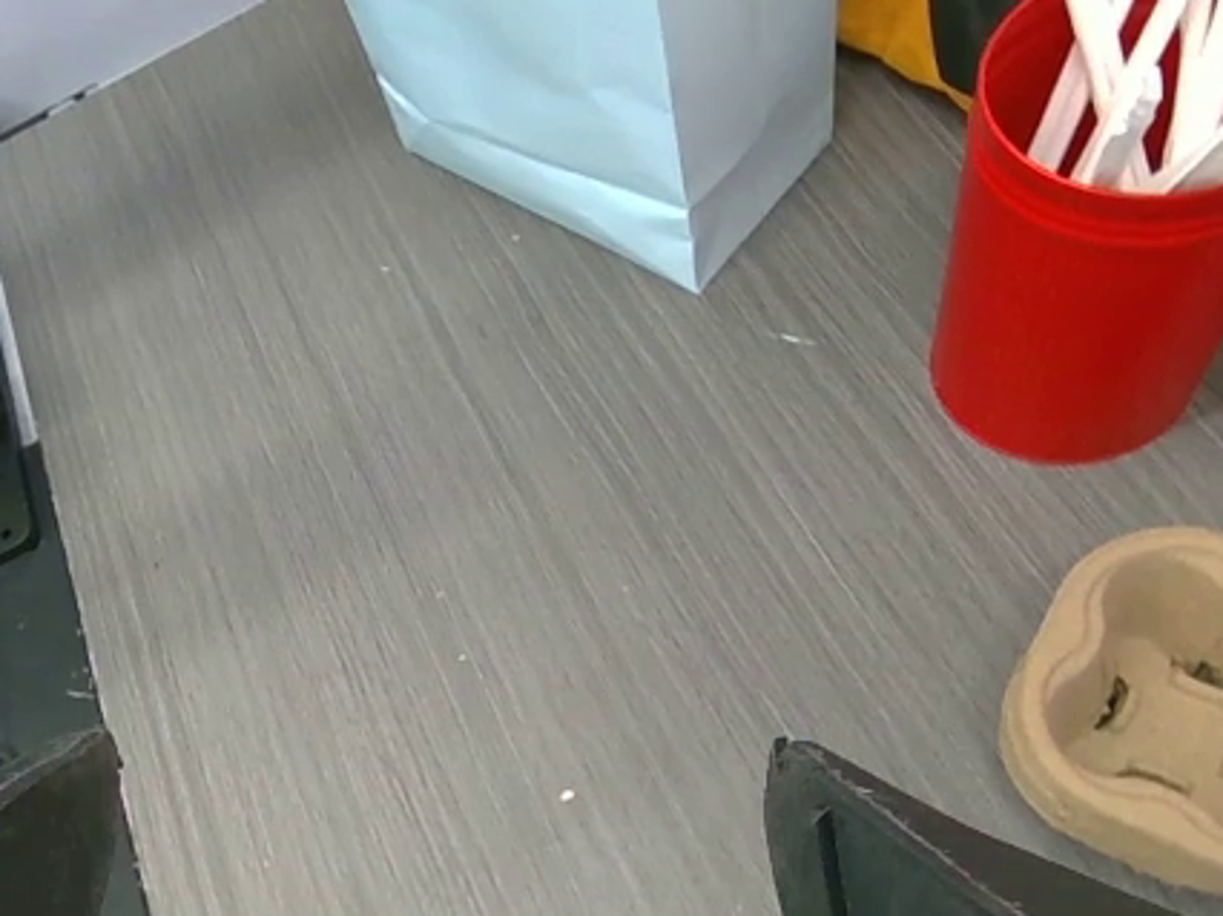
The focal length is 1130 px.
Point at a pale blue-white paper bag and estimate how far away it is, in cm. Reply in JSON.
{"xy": [633, 87], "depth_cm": 45.4}
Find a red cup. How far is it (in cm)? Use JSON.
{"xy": [1092, 302], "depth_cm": 38.2}
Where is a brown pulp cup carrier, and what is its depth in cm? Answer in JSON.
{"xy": [1187, 702], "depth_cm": 39.1}
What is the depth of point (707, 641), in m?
0.478
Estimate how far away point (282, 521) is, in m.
0.563
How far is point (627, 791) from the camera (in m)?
0.461
